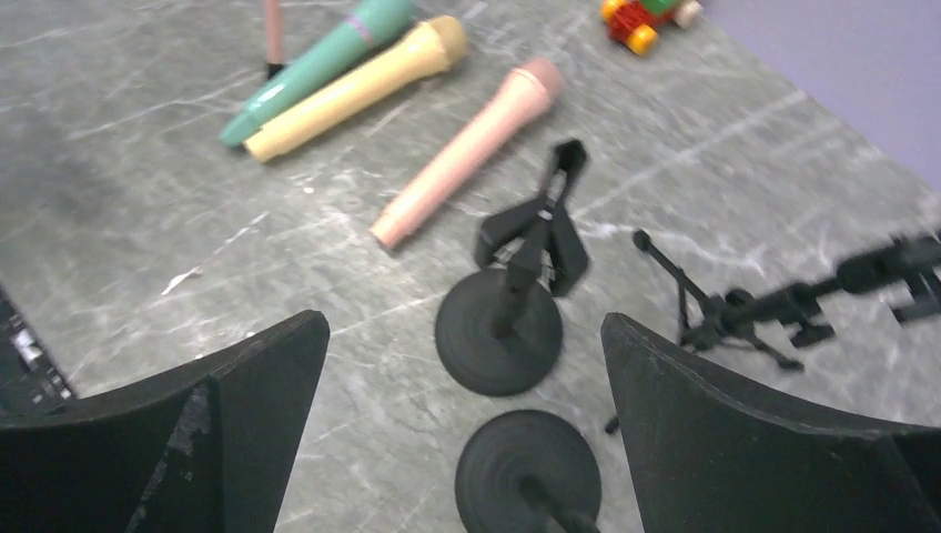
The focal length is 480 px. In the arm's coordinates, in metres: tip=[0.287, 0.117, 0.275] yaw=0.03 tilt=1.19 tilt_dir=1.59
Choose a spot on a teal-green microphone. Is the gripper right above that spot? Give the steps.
Teal-green microphone: pixel (377, 22)
Where the gripper would land: (467, 388)
Error right in the image: about -0.092 m
Error up in the image: about 0.347 m
Image right, in the arm's axes = (cos(yaw), sin(yaw)) = (cos(0.03), sin(0.03)) = (1.000, 0.030)
Image up, in the arm's axes = (-sin(yaw), cos(yaw)) = (-0.030, 1.000)
Move = error right * image right + error up * image up = -0.092 * (1.000, 0.030) + 0.347 * (-0.030, 1.000) = (-0.102, 0.344) m
Goal = tip + move = (0.287, 0.117) + (-0.102, 0.344) = (0.185, 0.461) m
Length of the move = sqrt((-0.102)^2 + 0.344^2) = 0.359 m
Lined up (within 0.02 m)? 0.359 >= 0.02, so no
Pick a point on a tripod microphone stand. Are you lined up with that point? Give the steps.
Tripod microphone stand: pixel (903, 261)
Where the gripper would land: (467, 388)
Error right in the image: about 0.184 m
Error up in the image: about 0.035 m
Image right, in the arm's axes = (cos(yaw), sin(yaw)) = (cos(0.03), sin(0.03)) = (1.000, 0.030)
Image up, in the arm's axes = (-sin(yaw), cos(yaw)) = (-0.030, 1.000)
Move = error right * image right + error up * image up = 0.184 * (1.000, 0.030) + 0.035 * (-0.030, 1.000) = (0.183, 0.041) m
Goal = tip + move = (0.287, 0.117) + (0.183, 0.041) = (0.470, 0.158) m
Length of the move = sqrt(0.183^2 + 0.041^2) = 0.188 m
Lined up (within 0.02 m)? 0.188 >= 0.02, so no
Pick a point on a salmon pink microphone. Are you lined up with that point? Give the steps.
Salmon pink microphone: pixel (530, 88)
Where the gripper would land: (467, 388)
Error right in the image: about 0.057 m
Error up in the image: about 0.267 m
Image right, in the arm's axes = (cos(yaw), sin(yaw)) = (cos(0.03), sin(0.03)) = (1.000, 0.030)
Image up, in the arm's axes = (-sin(yaw), cos(yaw)) = (-0.030, 1.000)
Move = error right * image right + error up * image up = 0.057 * (1.000, 0.030) + 0.267 * (-0.030, 1.000) = (0.049, 0.269) m
Goal = tip + move = (0.287, 0.117) + (0.049, 0.269) = (0.336, 0.386) m
Length of the move = sqrt(0.049^2 + 0.269^2) = 0.273 m
Lined up (within 0.02 m)? 0.273 >= 0.02, so no
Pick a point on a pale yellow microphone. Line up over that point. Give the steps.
Pale yellow microphone: pixel (423, 56)
Where the gripper would land: (467, 388)
Error right in the image: about -0.045 m
Error up in the image: about 0.307 m
Image right, in the arm's axes = (cos(yaw), sin(yaw)) = (cos(0.03), sin(0.03)) = (1.000, 0.030)
Image up, in the arm's axes = (-sin(yaw), cos(yaw)) = (-0.030, 1.000)
Move = error right * image right + error up * image up = -0.045 * (1.000, 0.030) + 0.307 * (-0.030, 1.000) = (-0.054, 0.306) m
Goal = tip + move = (0.287, 0.117) + (-0.054, 0.306) = (0.233, 0.423) m
Length of the move = sqrt((-0.054)^2 + 0.306^2) = 0.311 m
Already lined up (within 0.02 m)? 0.311 >= 0.02, so no
